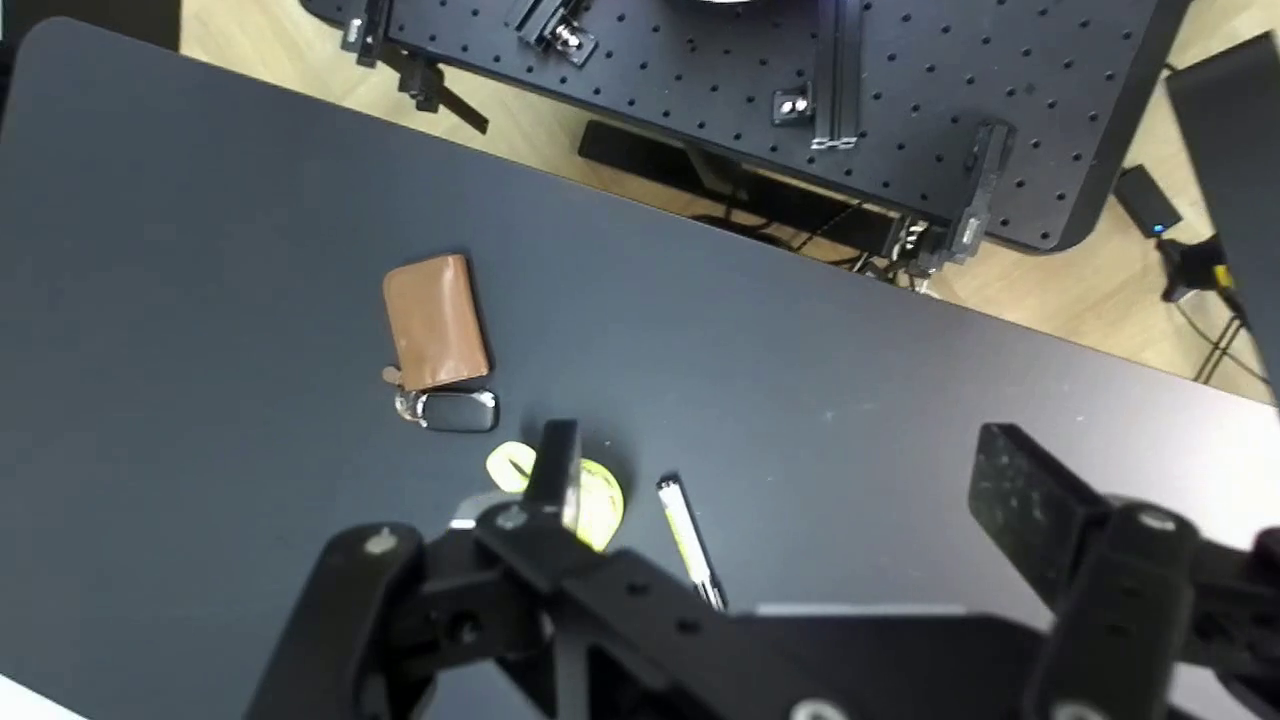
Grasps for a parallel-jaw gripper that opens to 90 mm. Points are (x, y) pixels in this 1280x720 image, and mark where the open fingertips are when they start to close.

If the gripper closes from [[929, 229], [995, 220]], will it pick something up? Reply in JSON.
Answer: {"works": true}

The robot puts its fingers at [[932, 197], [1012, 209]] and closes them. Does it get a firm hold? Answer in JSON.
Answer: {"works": true}

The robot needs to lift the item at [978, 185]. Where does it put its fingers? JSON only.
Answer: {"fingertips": [[949, 189], [1002, 201]]}

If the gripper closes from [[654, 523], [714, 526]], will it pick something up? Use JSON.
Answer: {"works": true}

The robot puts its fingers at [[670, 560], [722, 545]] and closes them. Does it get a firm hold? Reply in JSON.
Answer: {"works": true}

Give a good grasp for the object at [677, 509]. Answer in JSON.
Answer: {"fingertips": [[667, 536], [707, 524]]}

